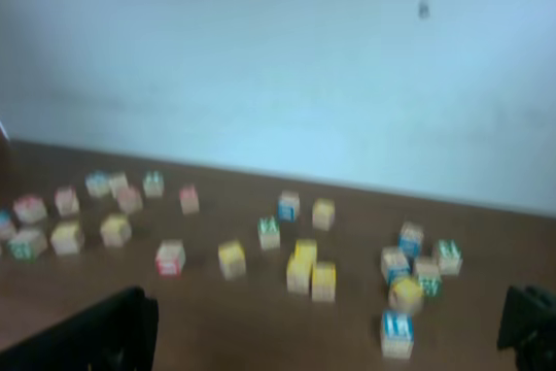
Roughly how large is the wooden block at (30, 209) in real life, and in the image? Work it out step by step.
Physical span ≈ 5.0 cm
Endpoints: (24, 196), (36, 222)
Span in the image = √((36 − 24)² + (222 − 196)²) = 29 px
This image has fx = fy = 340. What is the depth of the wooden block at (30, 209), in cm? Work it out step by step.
Depth = focal length × physical span ÷ span in the image = 340 × 5.0 ÷ 29 = 58.6 cm
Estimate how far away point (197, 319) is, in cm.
41.5
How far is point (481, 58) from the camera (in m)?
0.539
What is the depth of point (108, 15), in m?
0.674
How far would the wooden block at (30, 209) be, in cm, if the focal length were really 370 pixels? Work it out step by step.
Depth = focal length × physical span ÷ span in the image = 370 × 5.0 ÷ 29 = 63.8 cm
